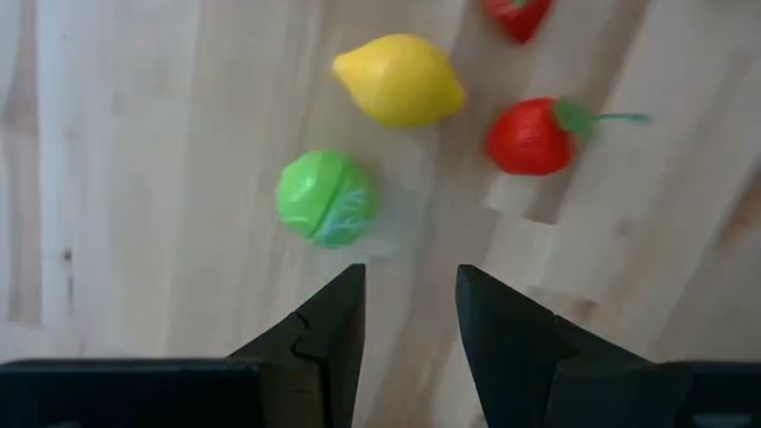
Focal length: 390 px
* **the lemon - width:** 5 cm.
* **distance the green ball at pixel (x=326, y=197) to the strawberry at pixel (x=530, y=136):** 10 cm.
